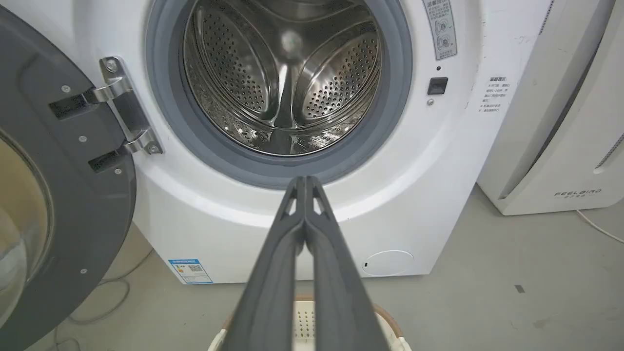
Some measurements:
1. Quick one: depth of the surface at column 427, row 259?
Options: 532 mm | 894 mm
532 mm
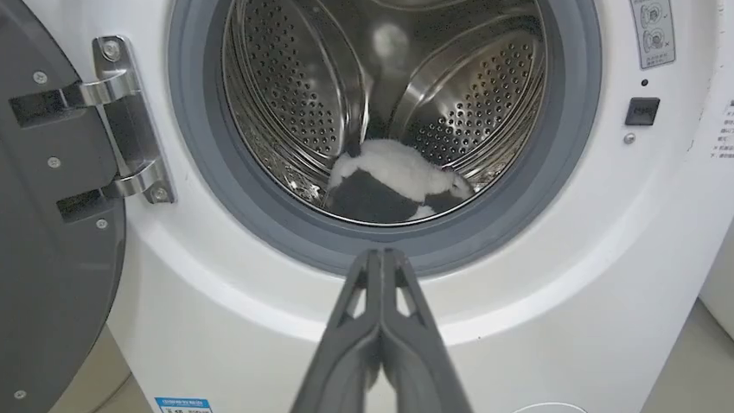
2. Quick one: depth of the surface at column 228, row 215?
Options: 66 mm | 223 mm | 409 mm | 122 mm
409 mm
